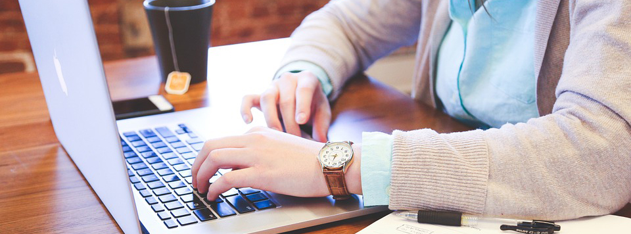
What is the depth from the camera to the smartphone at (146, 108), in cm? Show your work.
Edge pixels: (113, 111), (170, 103)
True span across the view ≈ 9.9 cm
Apparent span = √((170 - 113)² + (111 - 103)²) = 58 px
Focal length ≈ 590 px
Depth = focal length · true span / apparent span = 590 · 9.9 / 58 = 100.7 cm
